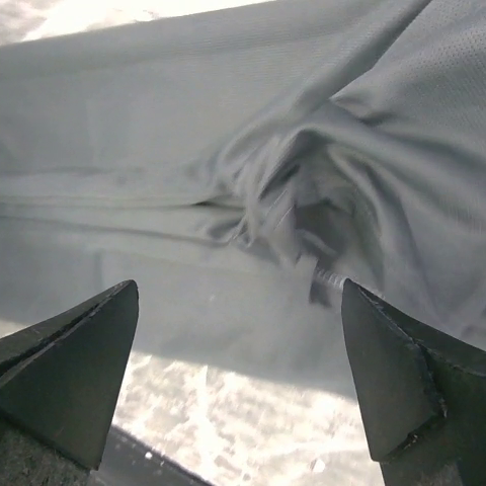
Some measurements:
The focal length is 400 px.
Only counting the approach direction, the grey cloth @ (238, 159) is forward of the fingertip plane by 94 mm.
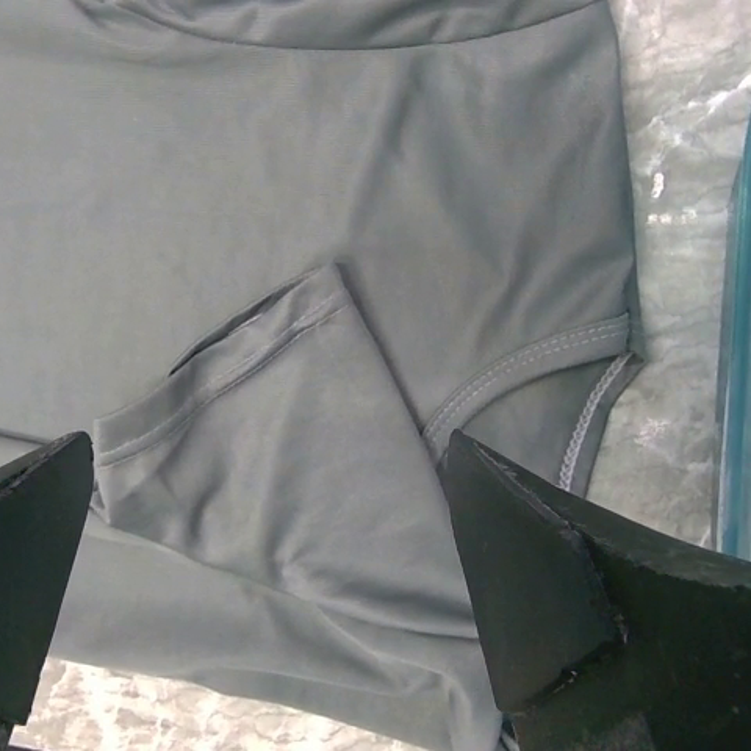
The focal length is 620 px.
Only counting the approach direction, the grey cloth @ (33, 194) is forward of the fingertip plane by 158 mm.
